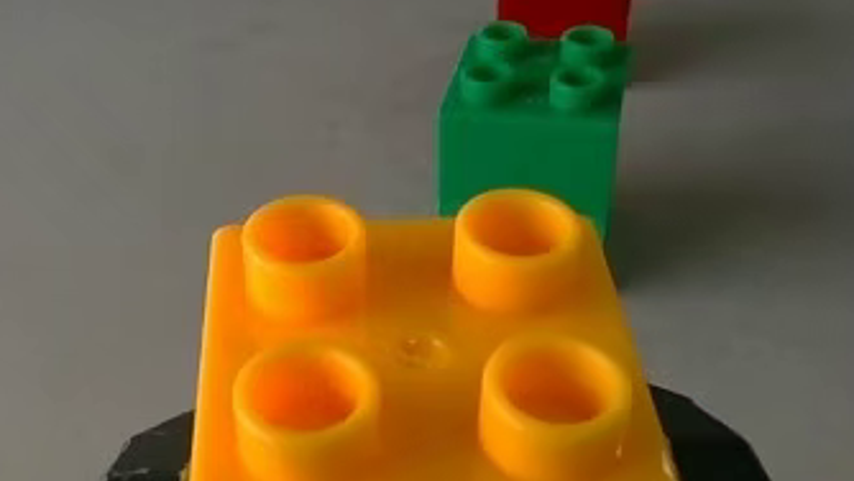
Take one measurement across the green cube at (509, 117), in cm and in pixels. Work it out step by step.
True span ≈ 3.2 cm
Edge pixels: (440, 109), (618, 132)
Span in pixels = √((618 - 440)² + (132 - 109)²) = 179 px
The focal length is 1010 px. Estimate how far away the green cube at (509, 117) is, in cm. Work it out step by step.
Distance from the camera = focal length · true span / span in pixels = 1010 · 3.2 / 179 = 18.1 cm
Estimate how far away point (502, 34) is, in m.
0.20
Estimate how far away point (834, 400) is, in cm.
16.6
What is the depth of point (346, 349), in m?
0.08
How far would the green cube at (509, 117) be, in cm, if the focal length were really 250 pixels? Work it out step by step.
Distance from the camera = focal length · true span / span in pixels = 250 · 3.2 / 179 = 4.5 cm
